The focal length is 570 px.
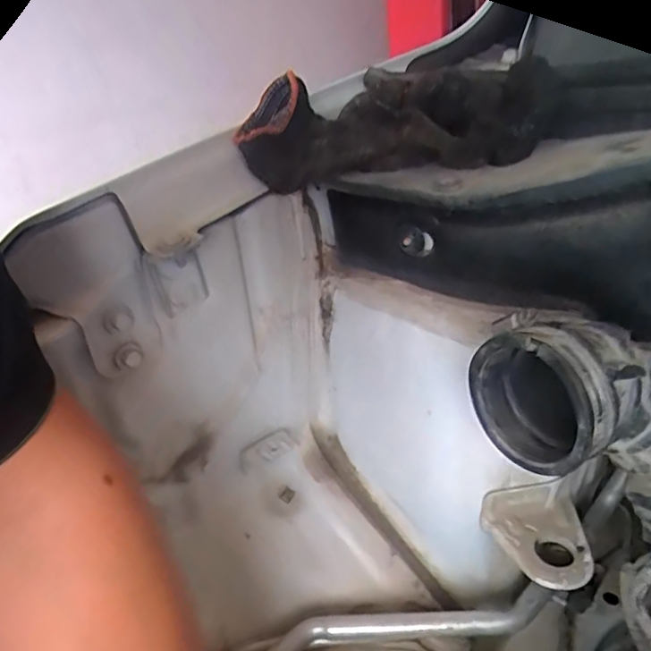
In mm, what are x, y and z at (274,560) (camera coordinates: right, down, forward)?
(-40, 184, 450)

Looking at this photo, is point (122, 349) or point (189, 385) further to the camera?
point (189, 385)

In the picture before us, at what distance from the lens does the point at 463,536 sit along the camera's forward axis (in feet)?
1.49

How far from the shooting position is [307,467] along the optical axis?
48.7 cm

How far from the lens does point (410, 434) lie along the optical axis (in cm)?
44.3

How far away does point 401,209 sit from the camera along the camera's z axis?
382 millimetres

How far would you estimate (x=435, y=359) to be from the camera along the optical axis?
1.311 ft

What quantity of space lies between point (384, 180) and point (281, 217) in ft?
0.28

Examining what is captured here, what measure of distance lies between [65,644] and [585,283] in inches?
12.42

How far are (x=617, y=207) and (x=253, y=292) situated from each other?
24.2 cm

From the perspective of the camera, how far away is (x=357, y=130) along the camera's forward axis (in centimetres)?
39.4

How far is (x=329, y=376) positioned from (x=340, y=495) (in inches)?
4.00

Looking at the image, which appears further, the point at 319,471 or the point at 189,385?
the point at 319,471

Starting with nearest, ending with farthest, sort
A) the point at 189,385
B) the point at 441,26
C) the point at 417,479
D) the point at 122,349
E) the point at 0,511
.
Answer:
the point at 0,511
the point at 122,349
the point at 189,385
the point at 417,479
the point at 441,26

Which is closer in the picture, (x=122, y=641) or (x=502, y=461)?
(x=122, y=641)

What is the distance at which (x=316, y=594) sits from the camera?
445mm

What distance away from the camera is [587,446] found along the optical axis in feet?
0.84

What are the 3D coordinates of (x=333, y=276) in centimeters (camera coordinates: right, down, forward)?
(0.7, -3.9, 45.4)

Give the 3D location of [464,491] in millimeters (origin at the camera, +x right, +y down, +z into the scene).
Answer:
(106, 126, 436)

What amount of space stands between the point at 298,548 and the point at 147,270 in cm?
25.1

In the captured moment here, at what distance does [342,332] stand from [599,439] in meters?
0.23

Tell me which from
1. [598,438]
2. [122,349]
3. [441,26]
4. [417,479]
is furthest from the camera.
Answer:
[441,26]

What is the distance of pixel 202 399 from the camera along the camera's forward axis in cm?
41.2
